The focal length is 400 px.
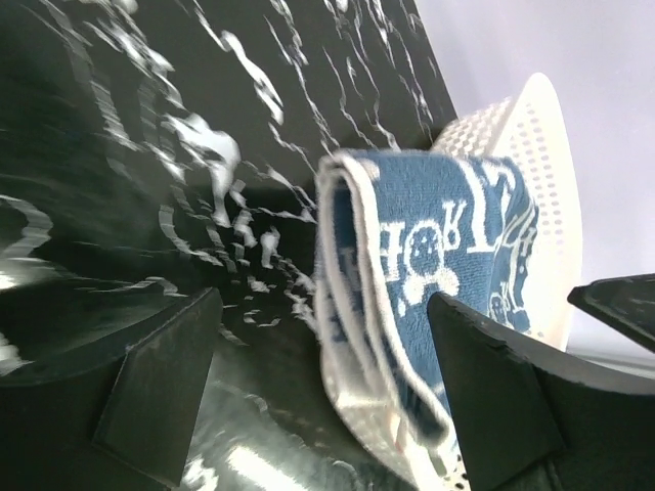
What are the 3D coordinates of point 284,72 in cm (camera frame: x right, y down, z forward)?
(-2.7, -10.7, 24.0)

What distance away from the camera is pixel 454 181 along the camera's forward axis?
0.19m

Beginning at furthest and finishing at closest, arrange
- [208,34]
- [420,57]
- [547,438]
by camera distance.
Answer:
[420,57], [208,34], [547,438]

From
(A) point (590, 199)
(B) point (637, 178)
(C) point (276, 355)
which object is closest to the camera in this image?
(C) point (276, 355)

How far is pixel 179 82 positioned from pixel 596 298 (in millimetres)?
243

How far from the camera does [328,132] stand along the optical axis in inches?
10.60

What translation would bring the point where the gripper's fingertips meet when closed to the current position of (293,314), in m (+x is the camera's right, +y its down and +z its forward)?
(-0.020, 0.021, 0.098)

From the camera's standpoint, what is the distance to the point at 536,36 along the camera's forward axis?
38.3cm

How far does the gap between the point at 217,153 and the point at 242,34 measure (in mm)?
70

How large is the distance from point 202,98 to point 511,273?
0.872 feet

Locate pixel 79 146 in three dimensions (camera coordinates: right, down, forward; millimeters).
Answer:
(-102, -42, 161)

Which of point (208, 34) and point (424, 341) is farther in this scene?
point (208, 34)

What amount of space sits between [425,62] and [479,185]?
0.21 m

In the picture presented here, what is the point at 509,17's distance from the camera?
0.38 metres

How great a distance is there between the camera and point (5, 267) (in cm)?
14.4

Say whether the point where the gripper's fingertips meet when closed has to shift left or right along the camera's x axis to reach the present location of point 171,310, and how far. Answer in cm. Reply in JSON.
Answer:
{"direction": "left", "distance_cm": 4.4}

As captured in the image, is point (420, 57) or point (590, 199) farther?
point (590, 199)

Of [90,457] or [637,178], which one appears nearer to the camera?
[90,457]

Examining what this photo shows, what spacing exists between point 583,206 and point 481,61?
0.23 m

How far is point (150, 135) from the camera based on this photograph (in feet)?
0.60

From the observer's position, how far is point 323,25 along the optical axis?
26.5 centimetres

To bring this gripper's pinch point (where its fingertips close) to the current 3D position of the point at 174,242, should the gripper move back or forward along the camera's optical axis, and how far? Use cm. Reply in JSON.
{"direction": "forward", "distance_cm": 4.2}

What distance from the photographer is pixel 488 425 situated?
0.305ft

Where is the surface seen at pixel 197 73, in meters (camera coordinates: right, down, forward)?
(-0.066, -0.088, 0.199)

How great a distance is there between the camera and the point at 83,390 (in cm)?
6.6

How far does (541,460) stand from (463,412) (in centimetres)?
4.1

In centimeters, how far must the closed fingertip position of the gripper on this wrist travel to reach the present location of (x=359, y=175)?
5.2
